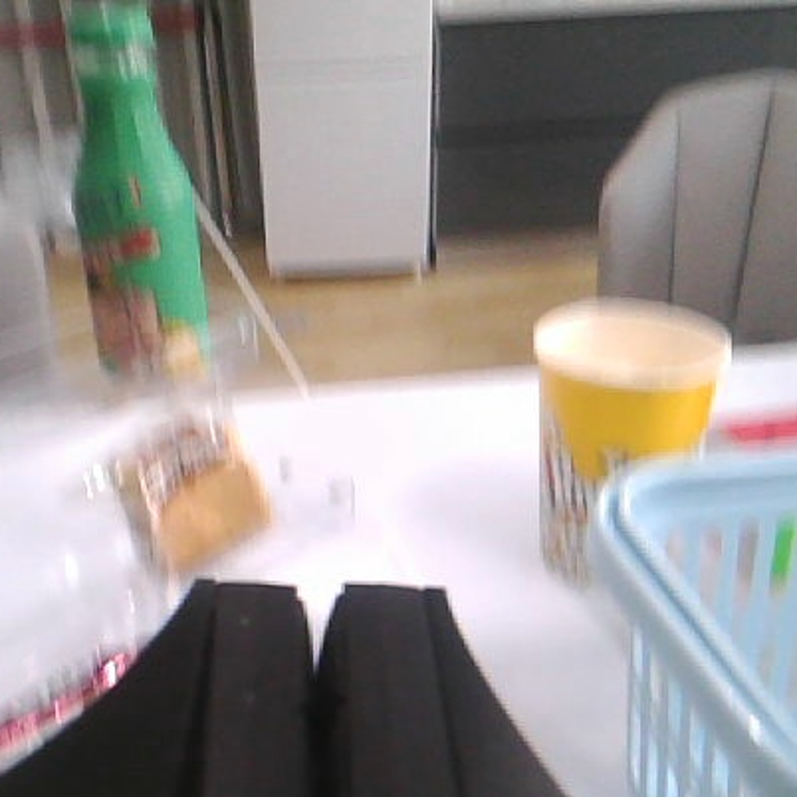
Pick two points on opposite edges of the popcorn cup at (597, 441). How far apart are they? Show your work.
True size: about 9.7 cm
Edge pixels: (541, 443), (700, 438)
Size in pixels = sqrt((700 - 541)^2 + (443 - 438)^2) = 159 px
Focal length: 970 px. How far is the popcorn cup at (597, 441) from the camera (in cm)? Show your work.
Distance = focal length * true size / size in pixels = 970 * 9.7 / 159 = 59.2 cm
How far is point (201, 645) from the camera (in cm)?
9.9
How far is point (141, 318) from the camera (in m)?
0.531
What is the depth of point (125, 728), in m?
0.083
